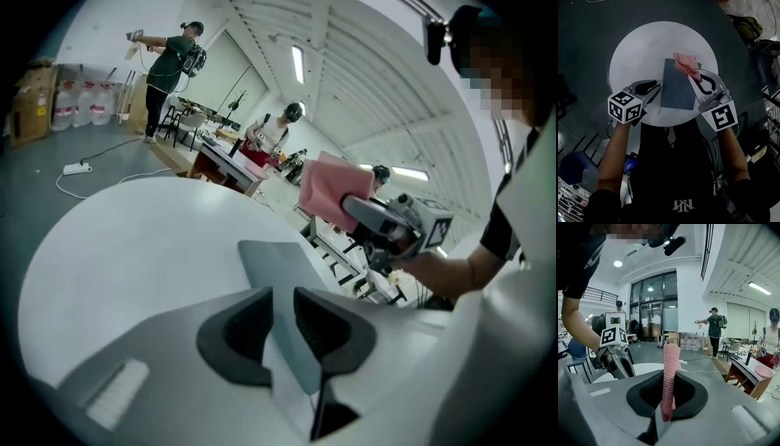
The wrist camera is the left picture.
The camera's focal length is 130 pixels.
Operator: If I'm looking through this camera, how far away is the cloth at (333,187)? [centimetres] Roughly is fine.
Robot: Estimated at 17 cm.
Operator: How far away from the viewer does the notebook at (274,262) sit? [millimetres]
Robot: The notebook at (274,262) sits about 213 mm away.
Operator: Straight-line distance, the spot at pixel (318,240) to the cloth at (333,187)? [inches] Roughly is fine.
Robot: 41 in
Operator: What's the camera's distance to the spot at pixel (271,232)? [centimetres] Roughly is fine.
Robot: Its depth is about 29 cm.
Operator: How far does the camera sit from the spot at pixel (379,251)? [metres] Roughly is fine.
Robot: The camera is 0.19 m from the spot at pixel (379,251).
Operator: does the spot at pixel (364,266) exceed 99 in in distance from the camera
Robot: No.
